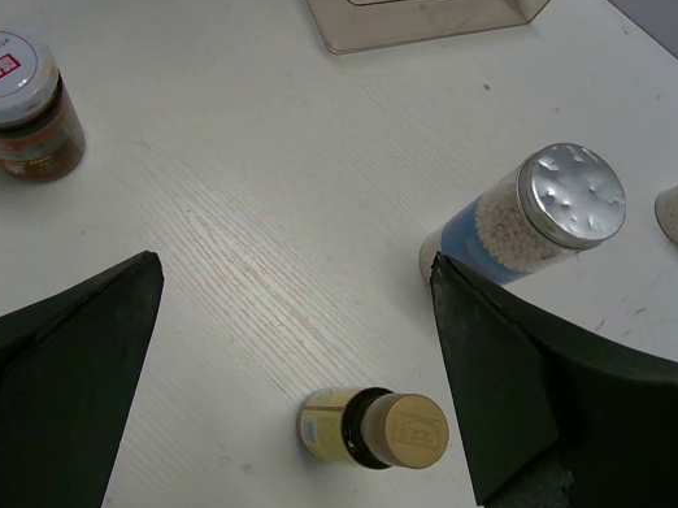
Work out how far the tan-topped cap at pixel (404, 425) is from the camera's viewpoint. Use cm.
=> Maybe 20.1 centimetres.
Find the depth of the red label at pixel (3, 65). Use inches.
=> About 11.1 inches from the camera.
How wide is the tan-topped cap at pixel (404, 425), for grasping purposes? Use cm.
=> About 3.6 centimetres.
